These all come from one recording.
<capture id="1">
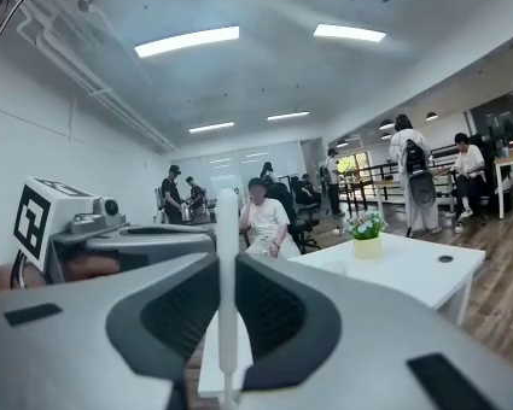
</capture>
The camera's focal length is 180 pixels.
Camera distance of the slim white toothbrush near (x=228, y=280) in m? 0.11 metres
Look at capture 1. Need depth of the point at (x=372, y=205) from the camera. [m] 4.57 metres
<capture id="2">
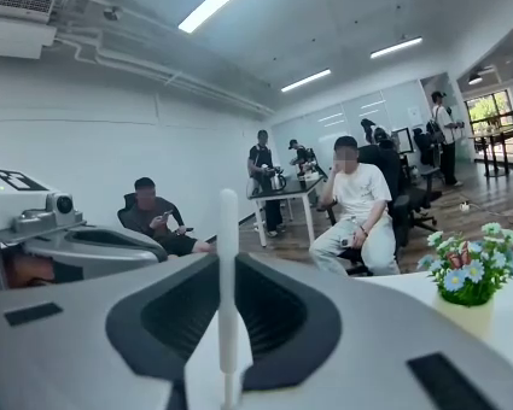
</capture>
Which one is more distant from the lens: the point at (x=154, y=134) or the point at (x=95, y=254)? the point at (x=154, y=134)
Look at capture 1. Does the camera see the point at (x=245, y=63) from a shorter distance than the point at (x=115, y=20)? no
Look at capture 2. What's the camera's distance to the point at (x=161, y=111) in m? 2.41 metres
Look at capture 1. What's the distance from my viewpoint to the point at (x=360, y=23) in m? 2.12 metres
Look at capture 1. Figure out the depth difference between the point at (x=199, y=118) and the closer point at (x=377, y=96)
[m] 1.53 metres
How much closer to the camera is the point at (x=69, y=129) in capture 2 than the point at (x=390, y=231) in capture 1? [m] 1.42 metres
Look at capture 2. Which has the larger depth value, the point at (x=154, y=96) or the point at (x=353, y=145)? the point at (x=154, y=96)
